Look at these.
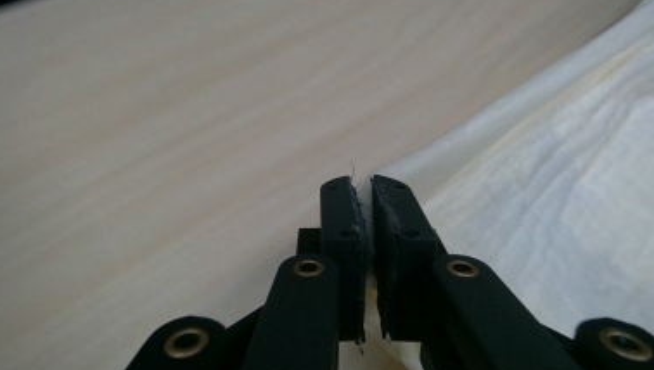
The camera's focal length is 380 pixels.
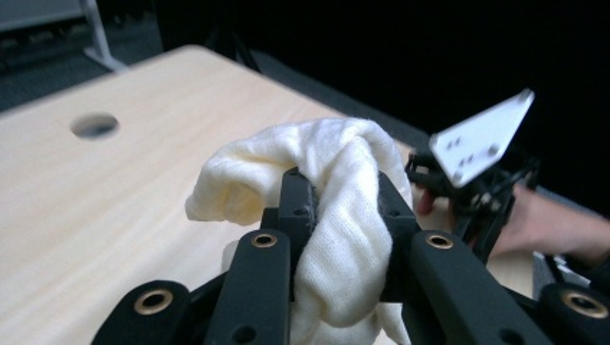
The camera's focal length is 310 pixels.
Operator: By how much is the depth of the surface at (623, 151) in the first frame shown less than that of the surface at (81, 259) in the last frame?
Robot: 3.4 in
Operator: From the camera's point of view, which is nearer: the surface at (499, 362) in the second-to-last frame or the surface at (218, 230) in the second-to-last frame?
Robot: the surface at (499, 362) in the second-to-last frame
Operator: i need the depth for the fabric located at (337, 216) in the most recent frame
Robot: ~3.1 in
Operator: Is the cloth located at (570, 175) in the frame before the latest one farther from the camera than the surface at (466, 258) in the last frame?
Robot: yes
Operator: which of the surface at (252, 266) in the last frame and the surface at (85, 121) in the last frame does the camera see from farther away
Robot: the surface at (85, 121) in the last frame
